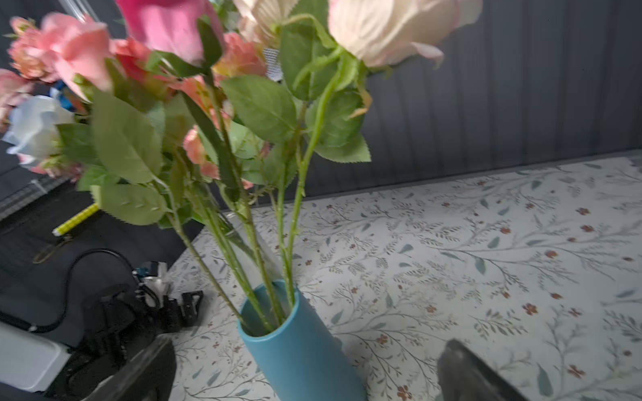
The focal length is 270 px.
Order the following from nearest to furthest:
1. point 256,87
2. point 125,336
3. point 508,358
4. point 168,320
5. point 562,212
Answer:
point 256,87 → point 508,358 → point 125,336 → point 562,212 → point 168,320

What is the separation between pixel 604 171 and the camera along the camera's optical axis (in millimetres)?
529

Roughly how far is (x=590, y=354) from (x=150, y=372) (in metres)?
0.464

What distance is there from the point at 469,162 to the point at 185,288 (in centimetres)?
79.8

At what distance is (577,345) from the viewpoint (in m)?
0.347

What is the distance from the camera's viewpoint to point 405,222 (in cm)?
61.6

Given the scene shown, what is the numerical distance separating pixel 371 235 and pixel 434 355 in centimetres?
27.0

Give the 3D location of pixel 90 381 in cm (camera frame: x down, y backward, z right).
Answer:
(26.5, -40.5, -35.9)

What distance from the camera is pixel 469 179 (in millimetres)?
647

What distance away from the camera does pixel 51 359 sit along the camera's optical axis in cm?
37.3

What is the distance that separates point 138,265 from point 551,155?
1.117 m

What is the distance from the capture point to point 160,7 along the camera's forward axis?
0.138 m

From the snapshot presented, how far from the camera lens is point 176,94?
0.272 m

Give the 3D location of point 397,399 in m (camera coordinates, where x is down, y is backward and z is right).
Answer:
(0.248, -0.367, 0.100)

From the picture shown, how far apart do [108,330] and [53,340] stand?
0.070 m

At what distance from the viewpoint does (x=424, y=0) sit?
11.9 centimetres

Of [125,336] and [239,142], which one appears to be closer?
[239,142]

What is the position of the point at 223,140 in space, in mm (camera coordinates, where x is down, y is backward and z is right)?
(-46, -219, -80)

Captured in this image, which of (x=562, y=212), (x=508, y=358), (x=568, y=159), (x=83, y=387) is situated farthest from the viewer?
(x=568, y=159)

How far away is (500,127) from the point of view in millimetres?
613

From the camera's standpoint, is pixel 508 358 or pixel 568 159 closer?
pixel 508 358

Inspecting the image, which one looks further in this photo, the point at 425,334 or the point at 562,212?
the point at 562,212

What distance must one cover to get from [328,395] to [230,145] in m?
0.266
